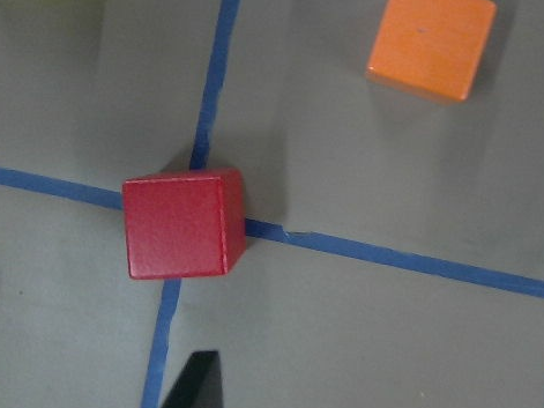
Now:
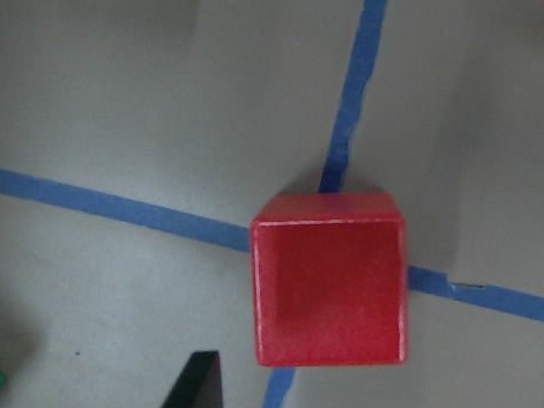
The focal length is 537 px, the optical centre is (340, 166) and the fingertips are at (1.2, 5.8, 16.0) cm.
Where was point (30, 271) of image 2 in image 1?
out of view
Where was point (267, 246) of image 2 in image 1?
[133, 198]
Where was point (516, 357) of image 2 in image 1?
[335, 284]
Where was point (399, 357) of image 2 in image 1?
[223, 271]
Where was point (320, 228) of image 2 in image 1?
[168, 184]
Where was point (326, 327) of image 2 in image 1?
[173, 251]
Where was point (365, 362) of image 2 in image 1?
[199, 274]
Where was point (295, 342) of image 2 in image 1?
[153, 262]
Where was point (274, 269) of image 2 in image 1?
[138, 214]
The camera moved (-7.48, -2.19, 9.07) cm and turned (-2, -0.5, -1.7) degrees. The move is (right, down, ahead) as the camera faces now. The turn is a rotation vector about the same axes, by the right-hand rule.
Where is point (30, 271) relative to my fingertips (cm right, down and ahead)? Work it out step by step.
In image 1: out of view, so can't triangulate
Depth ≈ 22.2 cm
Right of the camera = (x - centre x) · depth / focal length = (30 - 340) · 22.2 / 537 = -12.8 cm
Down from the camera = (y - centre y) · depth / focal length = (271 - 166) · 22.2 / 537 = 4.3 cm
From the fingertips = (right, down, depth) - fingertips = (-12.8, 4.3, 22.2) - (1.2, 5.8, 16.0) = (-14.0, -1.5, 6.2) cm
Is that point where the fingertips would close? no
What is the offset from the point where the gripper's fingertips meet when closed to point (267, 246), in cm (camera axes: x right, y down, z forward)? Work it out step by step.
In image 1: (133, 198)
Lens distortion: small
Without the rotation = (133, 198) rotated by (2, 0.5, 1.7) degrees = (138, 173)
Disparity in x = 138 - 267 = -129 px
Pixels from centre = 138 - 340 = -202 px
Depth = (focal length · move right - pixels from centre · move ahead) / disparity = (537 · (-7.48) - (-202) · 9.07) / (-129) = (-4016.76 - (-1832.14)) / (-129) = -2184.62 / (-129) = 16.9 cm
Right of the camera = (x - centre x) · depth / focal length = (267 - 340) · 16.9 / 537 = -2.3 cm
Down from the camera = (y - centre y) · depth / focal length = (246 - 166) · 16.9 / 537 = 2.5 cm
From the fingertips = (right, down, depth) - fingertips = (-2.3, 2.5, 16.9) - (1.2, 5.8, 16.0) = (-3.5, -3.3, 0.9) cm
Is that point where the fingertips would close? no
